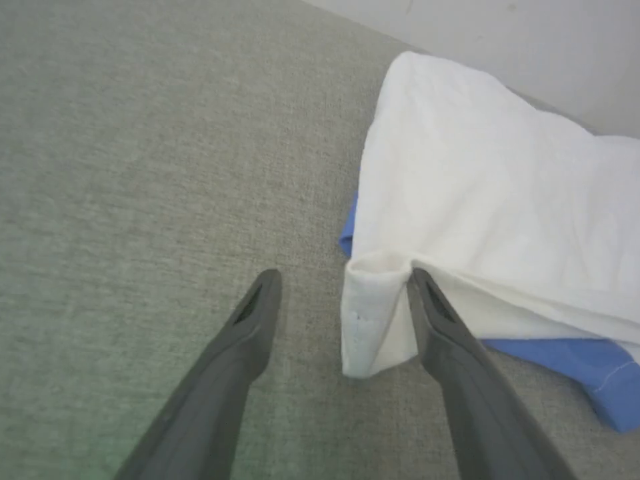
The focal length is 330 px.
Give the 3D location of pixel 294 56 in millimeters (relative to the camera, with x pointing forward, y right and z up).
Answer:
(201, -16, 112)

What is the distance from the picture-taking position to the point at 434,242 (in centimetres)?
12.8

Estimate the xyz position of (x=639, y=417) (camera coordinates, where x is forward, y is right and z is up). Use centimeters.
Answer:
(11.9, 13.0, -7.3)

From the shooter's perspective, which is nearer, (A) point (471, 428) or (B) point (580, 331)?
(A) point (471, 428)

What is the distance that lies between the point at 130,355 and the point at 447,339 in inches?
3.39

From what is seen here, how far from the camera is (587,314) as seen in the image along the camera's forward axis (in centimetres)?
12.7

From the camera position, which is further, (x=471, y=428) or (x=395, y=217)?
(x=395, y=217)

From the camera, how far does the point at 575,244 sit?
6.03 inches

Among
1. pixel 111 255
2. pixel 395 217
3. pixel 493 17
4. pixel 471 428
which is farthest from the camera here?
pixel 493 17

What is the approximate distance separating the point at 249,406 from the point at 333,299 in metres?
0.042

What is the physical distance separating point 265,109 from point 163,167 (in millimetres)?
58

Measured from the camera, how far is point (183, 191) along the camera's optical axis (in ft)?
0.414

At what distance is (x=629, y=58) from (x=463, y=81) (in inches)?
18.11

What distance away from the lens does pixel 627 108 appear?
1.575ft

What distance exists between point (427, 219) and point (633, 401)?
0.115m

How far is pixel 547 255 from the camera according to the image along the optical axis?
0.142 meters

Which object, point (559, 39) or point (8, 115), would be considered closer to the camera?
point (8, 115)

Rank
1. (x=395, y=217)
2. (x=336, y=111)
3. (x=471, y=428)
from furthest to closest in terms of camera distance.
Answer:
(x=336, y=111), (x=395, y=217), (x=471, y=428)

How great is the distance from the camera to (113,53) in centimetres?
15.9

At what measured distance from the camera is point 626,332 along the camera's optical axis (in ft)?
0.433

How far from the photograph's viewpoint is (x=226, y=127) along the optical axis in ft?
0.489

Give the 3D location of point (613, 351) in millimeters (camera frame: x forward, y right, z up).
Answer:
(131, 129, -49)

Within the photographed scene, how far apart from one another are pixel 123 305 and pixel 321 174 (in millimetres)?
88
